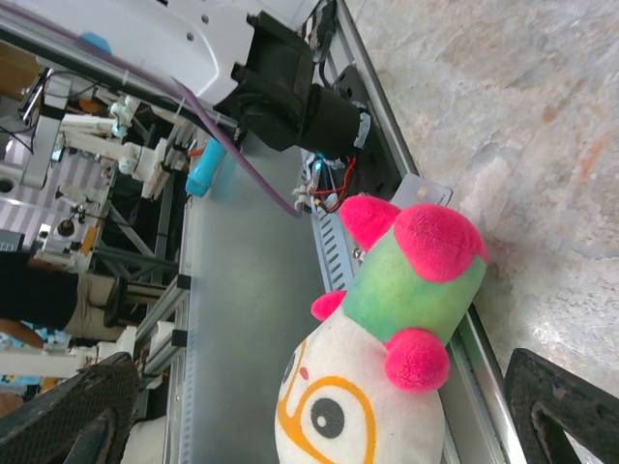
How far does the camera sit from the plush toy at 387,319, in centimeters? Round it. 22
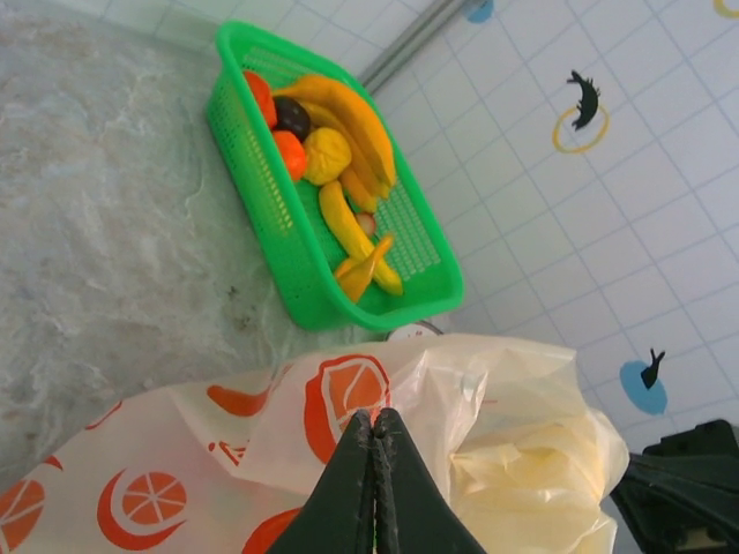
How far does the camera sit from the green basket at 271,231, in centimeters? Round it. 46
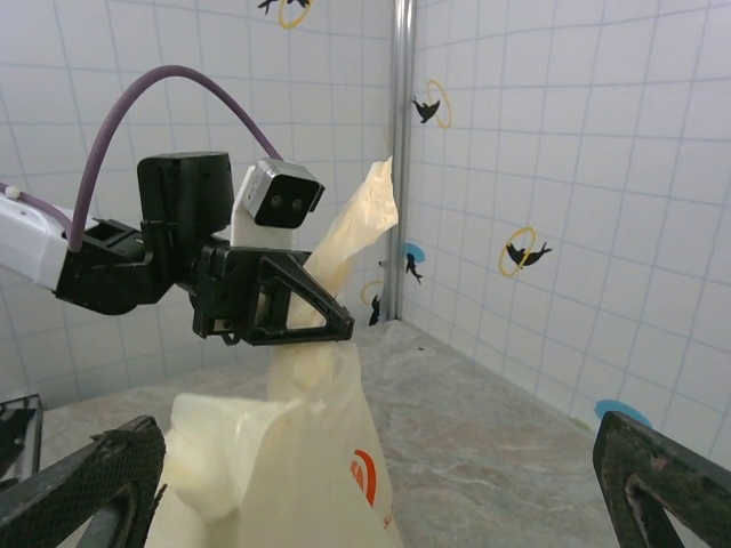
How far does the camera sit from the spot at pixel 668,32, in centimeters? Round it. 55
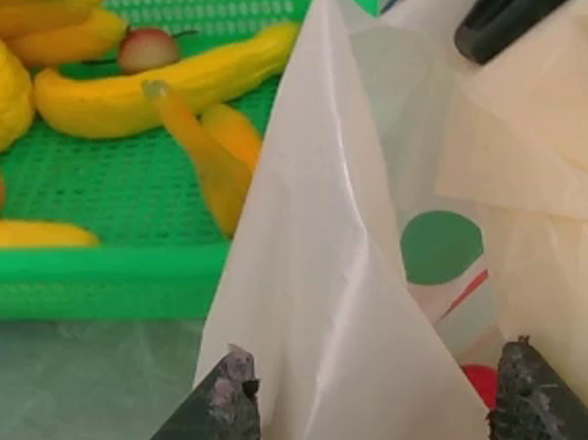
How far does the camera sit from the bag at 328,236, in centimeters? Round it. 11
